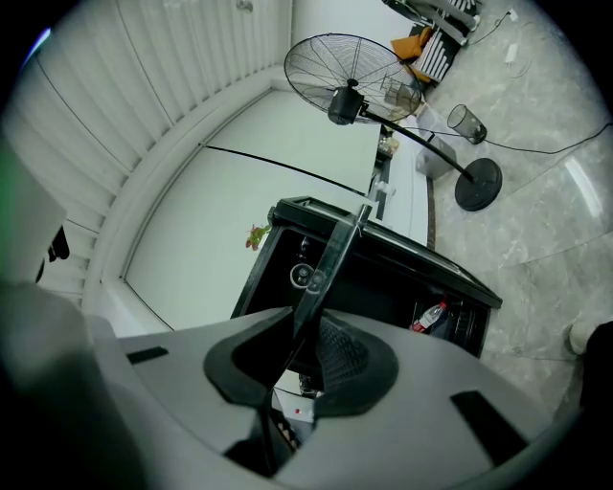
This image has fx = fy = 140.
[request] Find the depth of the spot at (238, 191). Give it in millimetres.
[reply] Roughly 1186 millimetres
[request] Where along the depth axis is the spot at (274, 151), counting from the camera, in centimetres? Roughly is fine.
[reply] Roughly 136 centimetres
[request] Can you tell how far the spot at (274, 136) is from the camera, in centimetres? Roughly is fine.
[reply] Roughly 143 centimetres
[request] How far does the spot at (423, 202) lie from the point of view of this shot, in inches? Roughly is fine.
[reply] Roughly 41 inches
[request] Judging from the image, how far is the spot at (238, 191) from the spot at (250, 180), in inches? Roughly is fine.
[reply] Roughly 6 inches
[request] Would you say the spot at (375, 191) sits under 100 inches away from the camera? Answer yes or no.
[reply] Yes
